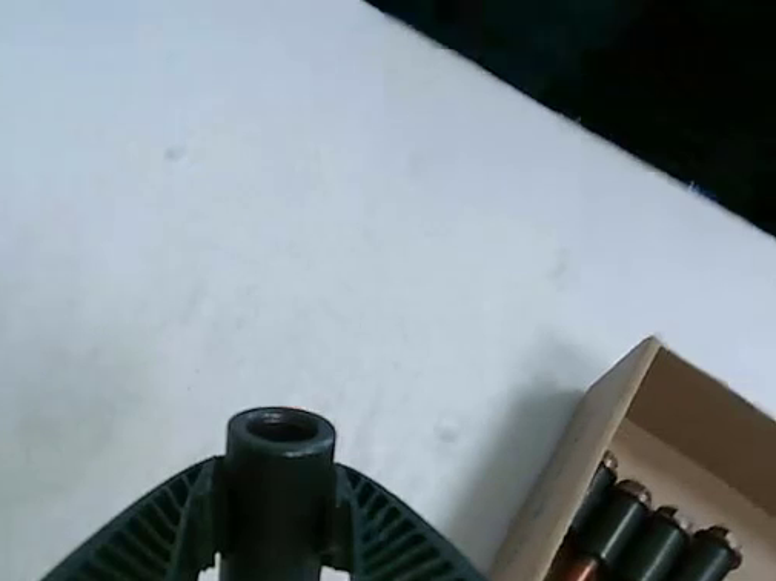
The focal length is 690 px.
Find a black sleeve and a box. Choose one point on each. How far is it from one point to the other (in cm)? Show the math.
Black sleeve: pixel (278, 531), depth ≈ 12.6 cm
Box: pixel (563, 478), depth ≈ 28.7 cm
Offset across the image ≈ 11.4 cm
Depth offset = 28.7 − 12.6 = 16.1 cm
Straight-line distance = √(offset across the image² + depth offset²) = √(11.4² + 16.1²) = 19.7 cm
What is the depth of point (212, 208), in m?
0.365
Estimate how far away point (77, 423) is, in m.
0.291
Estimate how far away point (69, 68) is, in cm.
39.8
